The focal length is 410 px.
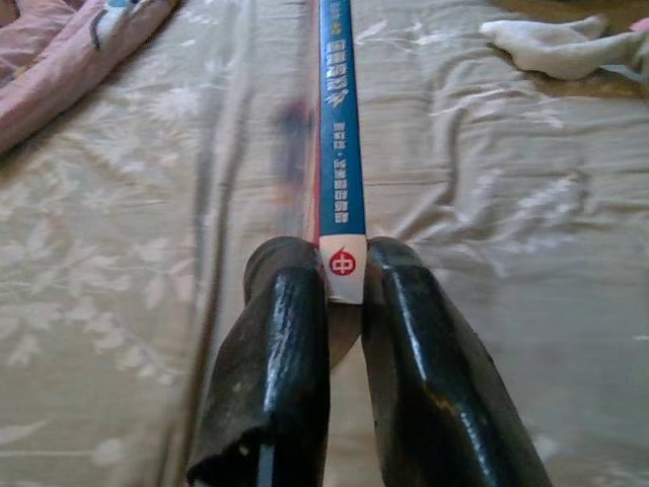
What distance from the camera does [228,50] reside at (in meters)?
0.617

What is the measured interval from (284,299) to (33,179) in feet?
1.820

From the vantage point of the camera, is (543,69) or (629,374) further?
(543,69)

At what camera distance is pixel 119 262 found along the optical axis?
0.405 m

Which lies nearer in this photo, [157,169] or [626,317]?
[626,317]

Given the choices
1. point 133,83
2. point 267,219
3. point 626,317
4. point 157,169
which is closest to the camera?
point 626,317

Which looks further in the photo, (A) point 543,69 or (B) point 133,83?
(B) point 133,83

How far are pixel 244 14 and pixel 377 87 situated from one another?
30.0 cm

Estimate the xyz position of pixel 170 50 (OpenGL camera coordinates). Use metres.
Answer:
(-0.234, 0.298, -0.632)

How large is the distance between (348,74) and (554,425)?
29.2 centimetres

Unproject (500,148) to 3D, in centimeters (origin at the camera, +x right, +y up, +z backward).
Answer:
(20.2, 10.2, -45.0)

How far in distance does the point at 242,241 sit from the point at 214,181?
0.321 feet

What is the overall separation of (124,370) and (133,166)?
0.839ft

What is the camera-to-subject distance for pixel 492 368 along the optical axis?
0.064 meters

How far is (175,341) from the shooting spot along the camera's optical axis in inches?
13.60

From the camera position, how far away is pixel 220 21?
66.7 centimetres

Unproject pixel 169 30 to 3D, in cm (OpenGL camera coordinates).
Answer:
(-24.8, 34.6, -66.6)

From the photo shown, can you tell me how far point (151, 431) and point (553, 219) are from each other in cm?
39.8

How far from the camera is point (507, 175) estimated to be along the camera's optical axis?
427 millimetres

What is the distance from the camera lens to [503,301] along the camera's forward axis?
1.128 feet

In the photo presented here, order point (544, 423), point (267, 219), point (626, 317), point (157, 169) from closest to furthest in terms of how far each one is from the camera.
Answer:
point (544, 423) < point (626, 317) < point (267, 219) < point (157, 169)

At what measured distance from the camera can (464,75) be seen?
526 millimetres

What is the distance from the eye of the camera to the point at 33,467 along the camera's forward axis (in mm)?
305
